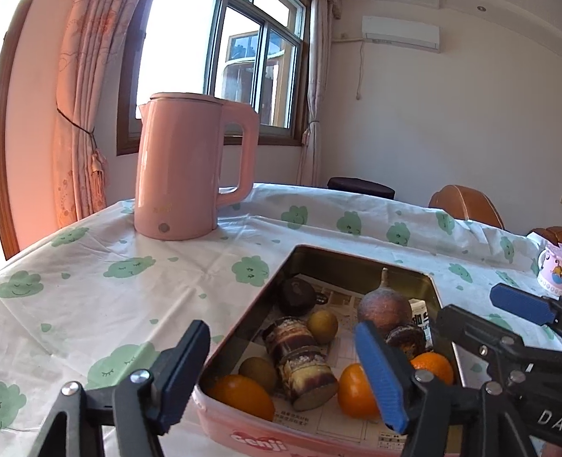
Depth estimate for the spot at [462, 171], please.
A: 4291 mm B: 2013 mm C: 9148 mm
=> B
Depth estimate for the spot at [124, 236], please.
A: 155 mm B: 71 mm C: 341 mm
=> C
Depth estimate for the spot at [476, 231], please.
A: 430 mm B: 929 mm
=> A
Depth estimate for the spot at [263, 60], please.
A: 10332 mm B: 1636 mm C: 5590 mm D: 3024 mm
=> B
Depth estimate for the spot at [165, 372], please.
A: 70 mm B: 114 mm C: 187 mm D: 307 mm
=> A
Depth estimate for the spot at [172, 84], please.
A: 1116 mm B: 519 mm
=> A
